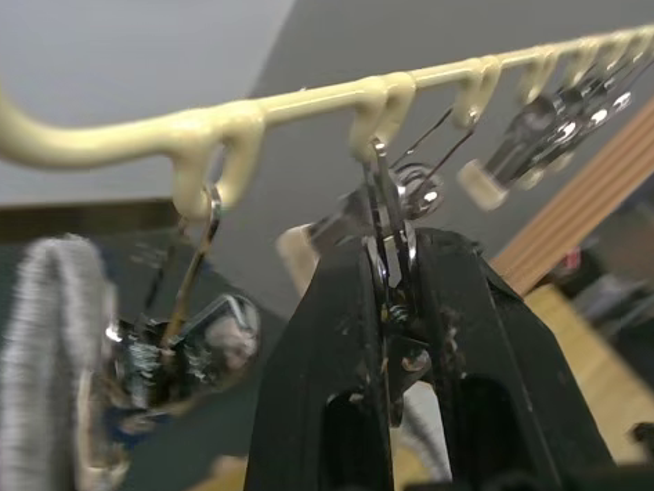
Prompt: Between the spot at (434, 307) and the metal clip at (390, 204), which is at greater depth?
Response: The metal clip at (390, 204).

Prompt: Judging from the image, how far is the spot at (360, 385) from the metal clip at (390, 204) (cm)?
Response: Around 4.7 centimetres.

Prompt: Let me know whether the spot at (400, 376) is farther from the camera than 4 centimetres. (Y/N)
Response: Y.

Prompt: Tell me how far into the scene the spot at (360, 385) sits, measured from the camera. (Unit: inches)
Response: Around 2.7 inches.

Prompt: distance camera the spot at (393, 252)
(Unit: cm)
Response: Around 10.2 centimetres.

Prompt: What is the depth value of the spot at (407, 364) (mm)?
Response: Around 99 millimetres.

